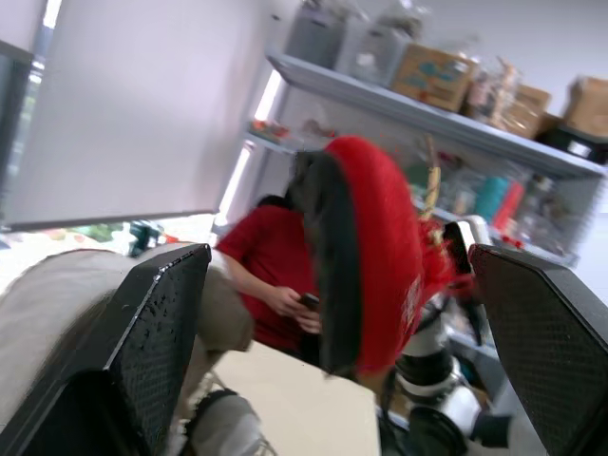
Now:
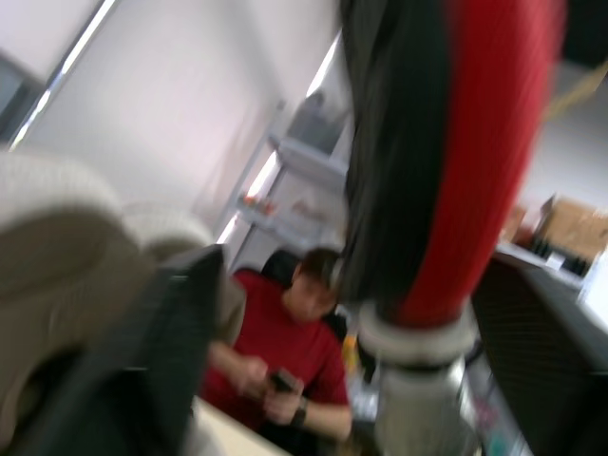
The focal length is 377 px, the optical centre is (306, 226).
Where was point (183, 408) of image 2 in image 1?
on the gripper
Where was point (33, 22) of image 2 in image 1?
out of view
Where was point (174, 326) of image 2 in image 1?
on the gripper
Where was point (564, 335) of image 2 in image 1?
on the gripper
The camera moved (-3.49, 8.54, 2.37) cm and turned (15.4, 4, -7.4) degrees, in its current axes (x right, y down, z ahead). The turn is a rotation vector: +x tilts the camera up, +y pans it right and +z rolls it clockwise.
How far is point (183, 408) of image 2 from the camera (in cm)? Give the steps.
Match in image 1: it moves with the camera, so can't triangulate
Depth by eye: about 7.6 cm
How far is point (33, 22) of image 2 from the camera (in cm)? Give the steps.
Match in image 1: out of view, so can't triangulate
Depth by eye: about 83.4 cm
